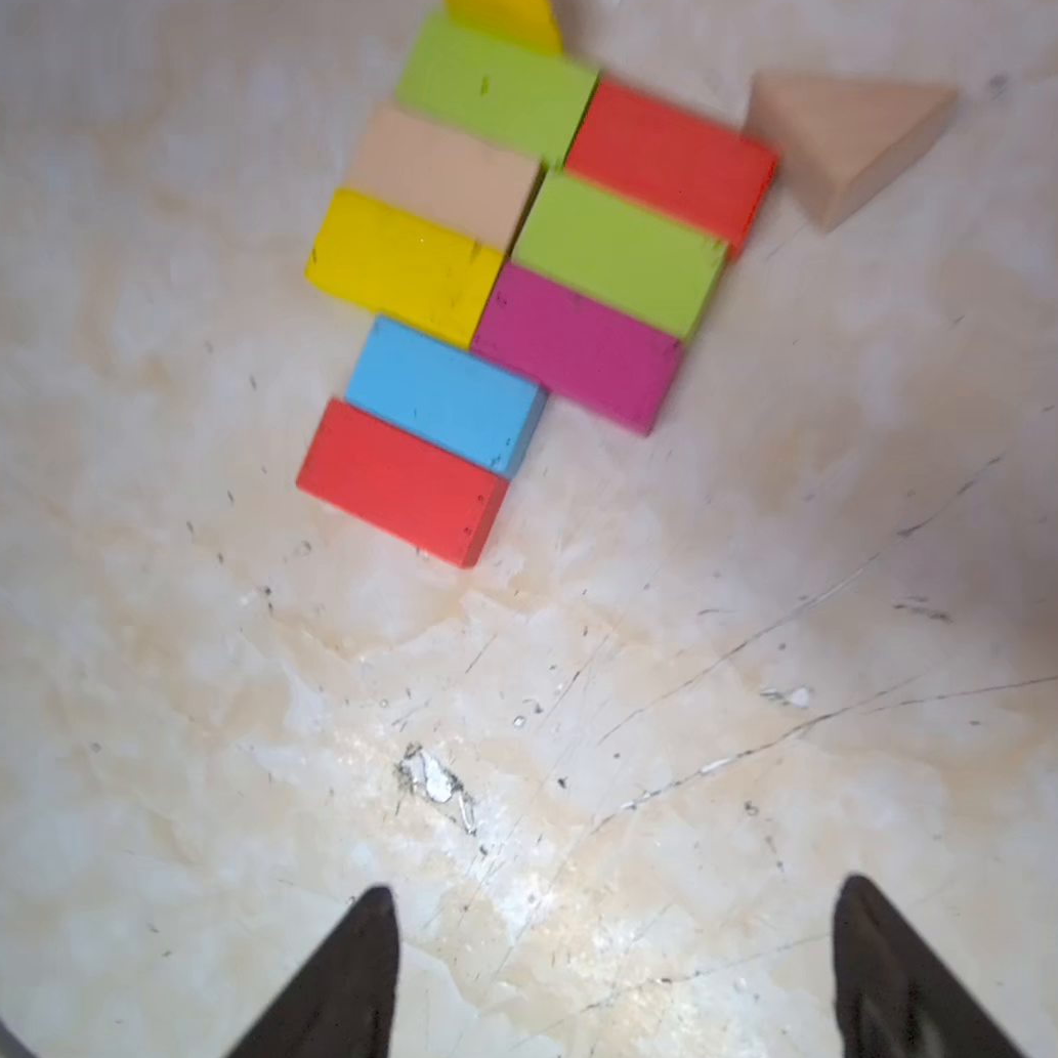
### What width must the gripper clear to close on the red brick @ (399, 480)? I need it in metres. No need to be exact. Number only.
0.03

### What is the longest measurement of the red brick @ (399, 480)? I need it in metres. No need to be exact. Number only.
0.06

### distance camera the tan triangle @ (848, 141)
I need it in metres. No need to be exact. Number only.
0.19

